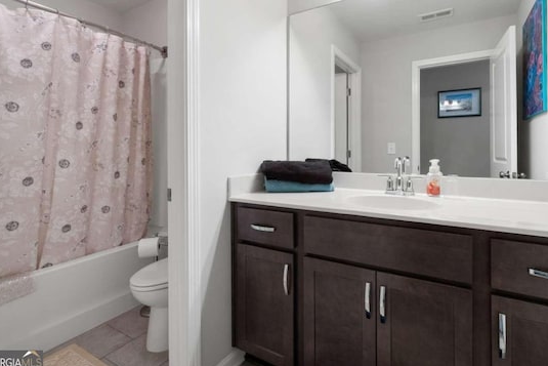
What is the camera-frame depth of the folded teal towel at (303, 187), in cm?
149.5
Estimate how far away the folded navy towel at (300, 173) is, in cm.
149.7
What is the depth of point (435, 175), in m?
1.435
